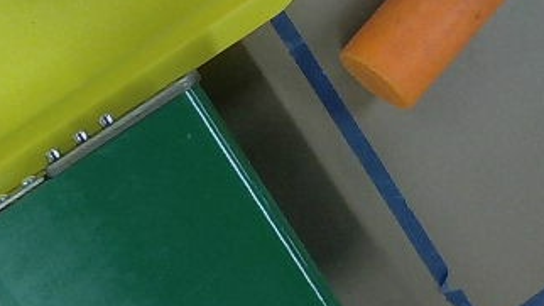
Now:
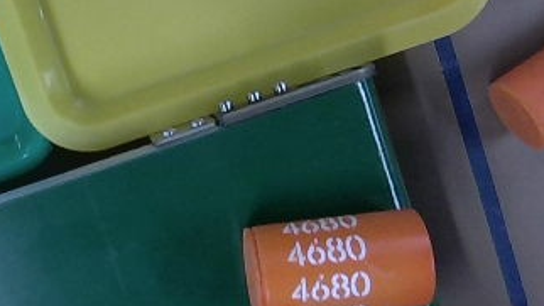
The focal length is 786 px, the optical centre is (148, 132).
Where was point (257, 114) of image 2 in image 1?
[83, 156]
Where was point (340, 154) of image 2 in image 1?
[186, 173]
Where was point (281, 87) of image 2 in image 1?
[106, 119]
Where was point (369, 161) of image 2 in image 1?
[221, 172]
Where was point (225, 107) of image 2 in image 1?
[52, 156]
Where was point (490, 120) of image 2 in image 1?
[353, 88]
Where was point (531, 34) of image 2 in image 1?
out of view
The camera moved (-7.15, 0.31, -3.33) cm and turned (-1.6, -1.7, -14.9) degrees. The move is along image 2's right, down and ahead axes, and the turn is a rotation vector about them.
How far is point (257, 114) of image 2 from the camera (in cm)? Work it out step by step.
In image 1: (83, 156)
Lens distortion: small
Without the rotation = (83, 156) rotated by (1.6, 1.7, 14.9) degrees = (105, 120)
Disparity in x = 105 − 257 = -152 px
Pixels from centre = 105 − 148 = -43 px
Depth = (focal length × move right − pixels from centre × move ahead) / disparity = (786 × (-7.15) − (-43) × (-3.33)) / (-152) = (-5619.9 − 143.19) / (-152) = -5763.09 / (-152) = 37.9 cm
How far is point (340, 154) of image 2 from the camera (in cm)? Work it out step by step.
In image 1: (186, 173)
Lens distortion: small
Without the rotation = (186, 173) rotated by (1.6, 1.7, 14.9) degrees = (200, 163)
Disparity in x = 200 − 340 = -140 px
Pixels from centre = 200 − 148 = 52 px
Depth = (focal length × move right − pixels from centre × move ahead) / disparity = (786 × (-7.15) − 52 × (-3.33)) / (-140) = (-5619.9 − (-173.16)) / (-140) = -5446.74 / (-140) = 38.9 cm
